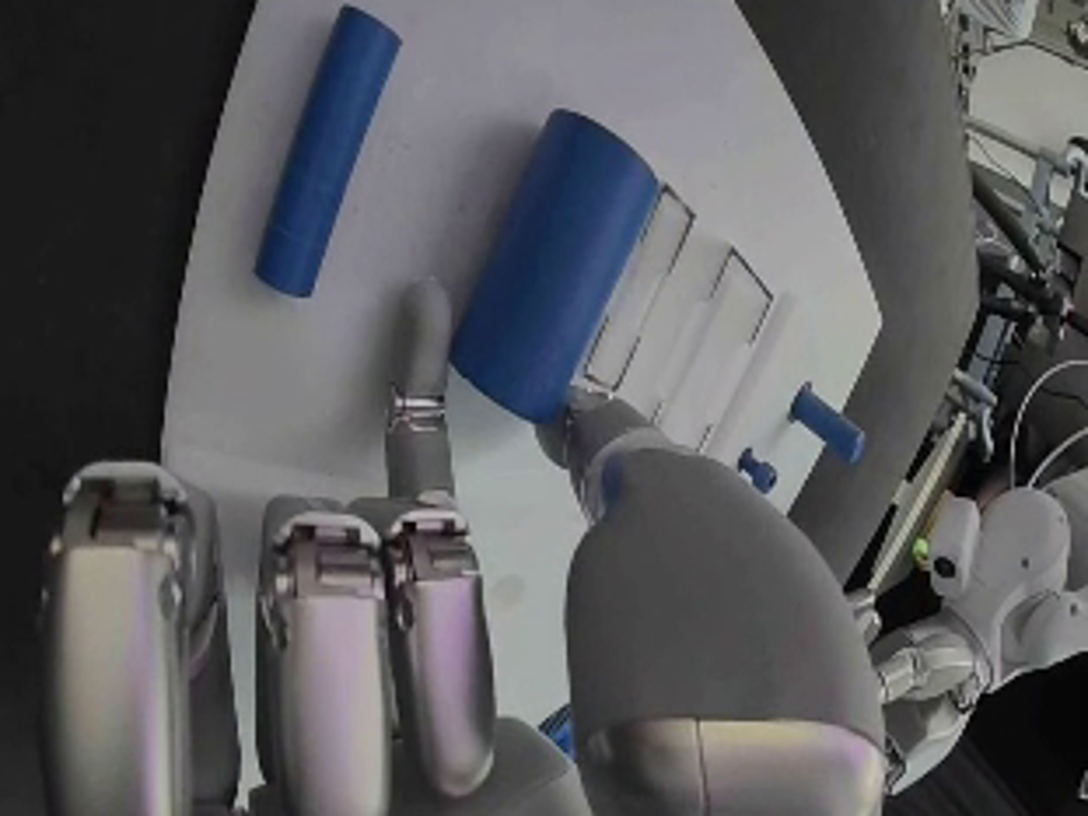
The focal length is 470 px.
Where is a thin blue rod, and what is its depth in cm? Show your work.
Position in the image: (327, 148)
Edge pixels: (276, 288), (373, 17)
Size in pixels = √((373 - 276)² + (288 - 17)²) = 288 px
Real size ≈ 5.0 cm
Distance from the camera = focal length · real size / size in pixels = 470 · 5.0 / 288 = 8.2 cm
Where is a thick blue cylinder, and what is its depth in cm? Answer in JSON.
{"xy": [550, 260], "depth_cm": 10.9}
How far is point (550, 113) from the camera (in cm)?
11.0
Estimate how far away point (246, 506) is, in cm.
12.6
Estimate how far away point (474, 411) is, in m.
0.15
